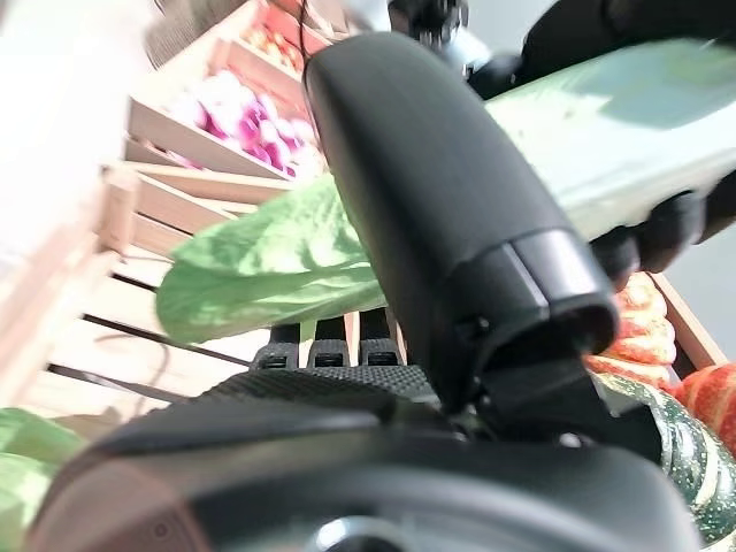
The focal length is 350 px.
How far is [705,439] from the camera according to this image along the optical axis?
25.1 centimetres

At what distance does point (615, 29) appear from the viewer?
0.452 feet

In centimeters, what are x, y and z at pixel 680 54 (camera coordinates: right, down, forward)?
(11.0, -7.4, 12.1)

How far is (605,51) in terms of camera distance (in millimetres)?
143

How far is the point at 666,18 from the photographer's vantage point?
122mm

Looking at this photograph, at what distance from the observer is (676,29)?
121 millimetres

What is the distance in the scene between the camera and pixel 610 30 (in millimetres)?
140

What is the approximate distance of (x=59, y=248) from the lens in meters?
0.388

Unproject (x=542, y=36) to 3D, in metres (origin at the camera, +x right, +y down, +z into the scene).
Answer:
(0.088, -0.114, 0.174)

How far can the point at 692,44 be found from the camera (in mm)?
119

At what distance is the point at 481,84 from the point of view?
0.209 m
